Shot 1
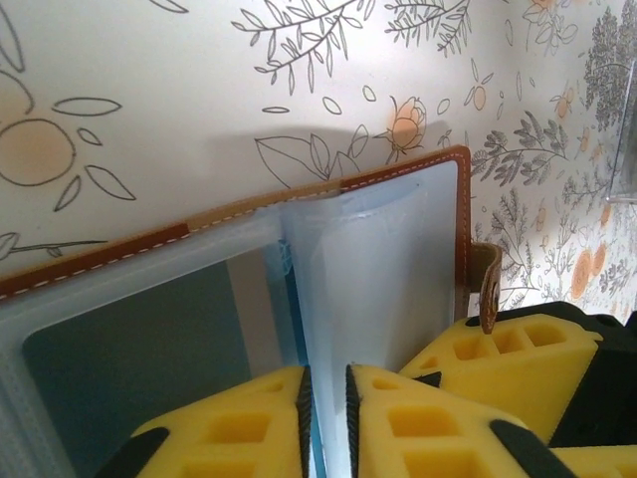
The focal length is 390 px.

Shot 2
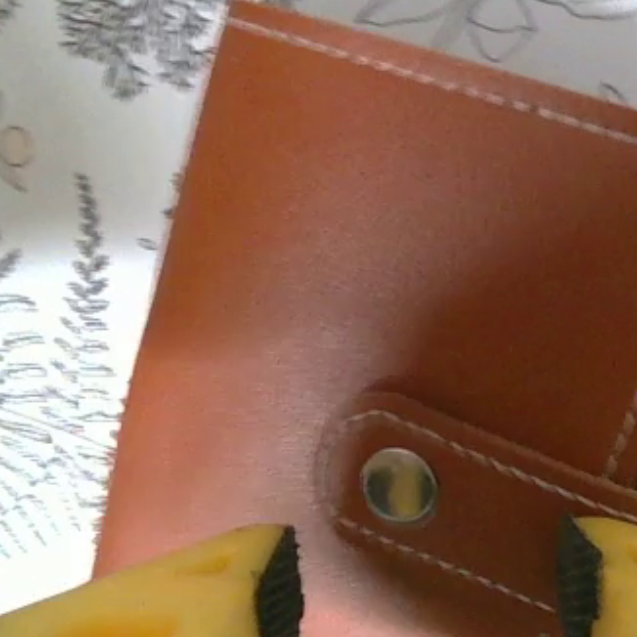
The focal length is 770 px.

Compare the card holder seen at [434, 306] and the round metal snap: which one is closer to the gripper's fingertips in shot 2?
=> round metal snap
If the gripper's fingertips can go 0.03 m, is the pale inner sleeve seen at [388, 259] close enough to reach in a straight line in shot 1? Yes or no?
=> No
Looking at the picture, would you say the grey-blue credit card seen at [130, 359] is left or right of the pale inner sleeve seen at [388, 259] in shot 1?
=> left
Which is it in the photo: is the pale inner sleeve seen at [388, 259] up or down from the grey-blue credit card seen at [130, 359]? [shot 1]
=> up
